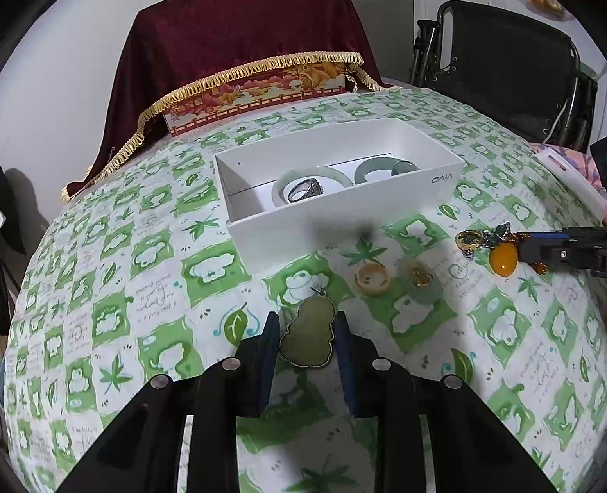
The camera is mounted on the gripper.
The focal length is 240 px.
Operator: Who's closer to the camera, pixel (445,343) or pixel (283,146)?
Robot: Should be pixel (445,343).
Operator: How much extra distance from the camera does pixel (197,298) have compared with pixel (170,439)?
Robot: by 0.094 metres
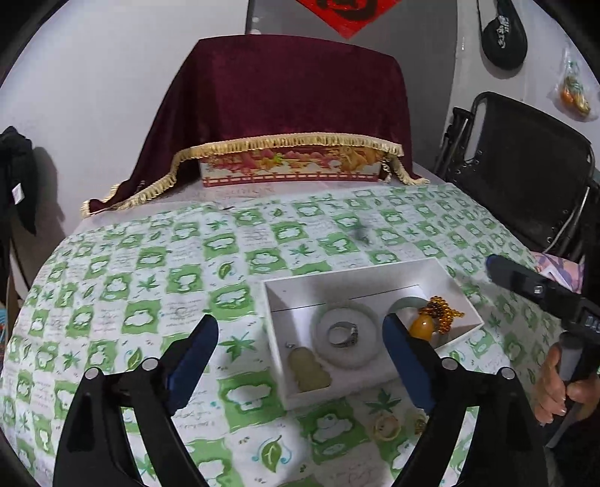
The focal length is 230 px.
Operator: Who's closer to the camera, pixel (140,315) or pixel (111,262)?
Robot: Should be pixel (140,315).
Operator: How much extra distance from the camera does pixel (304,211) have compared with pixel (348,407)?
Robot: by 0.204 metres
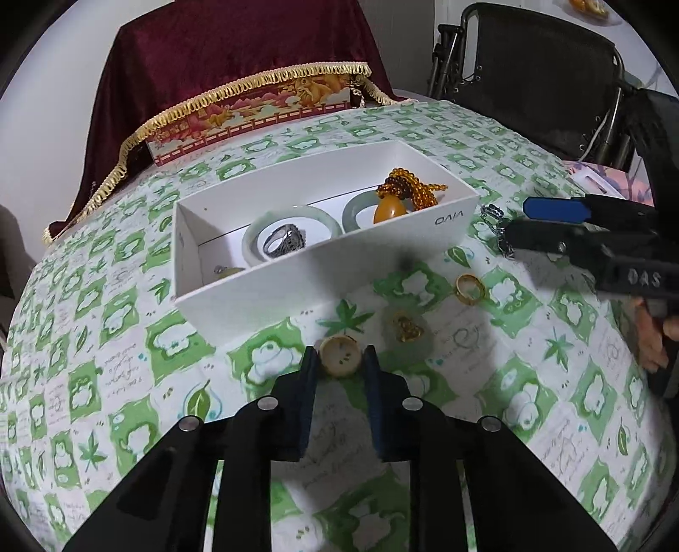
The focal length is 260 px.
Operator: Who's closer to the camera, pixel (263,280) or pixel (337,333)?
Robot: Should be pixel (263,280).
